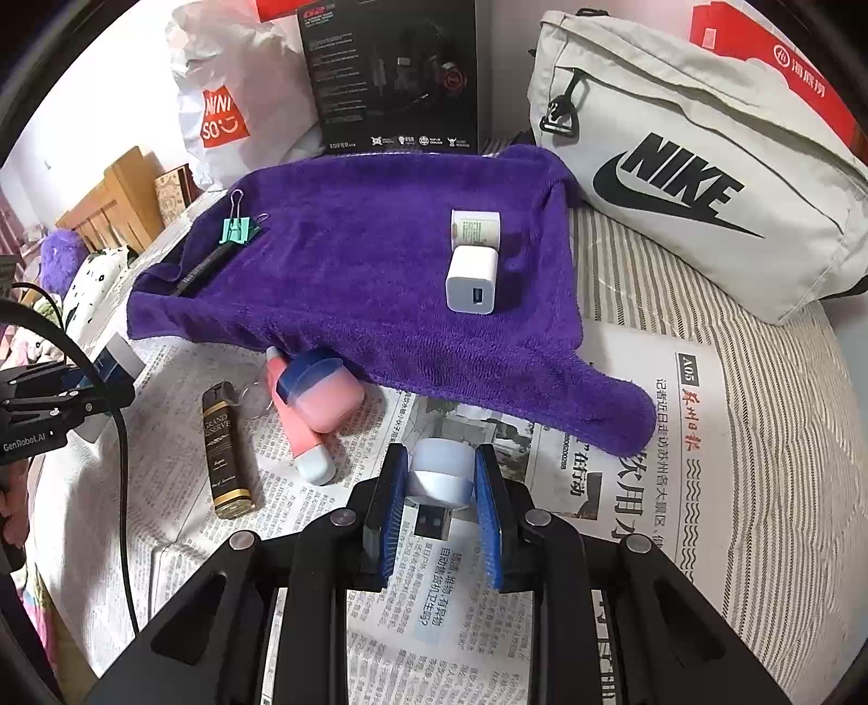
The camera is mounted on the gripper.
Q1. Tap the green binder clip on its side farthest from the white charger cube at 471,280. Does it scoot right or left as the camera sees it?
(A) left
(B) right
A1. B

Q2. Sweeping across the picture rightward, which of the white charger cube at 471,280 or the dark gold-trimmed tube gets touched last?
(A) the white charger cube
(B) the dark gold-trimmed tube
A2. A

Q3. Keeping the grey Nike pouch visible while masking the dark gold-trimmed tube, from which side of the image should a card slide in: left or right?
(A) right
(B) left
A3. B

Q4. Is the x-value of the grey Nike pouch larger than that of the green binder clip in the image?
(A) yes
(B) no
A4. A

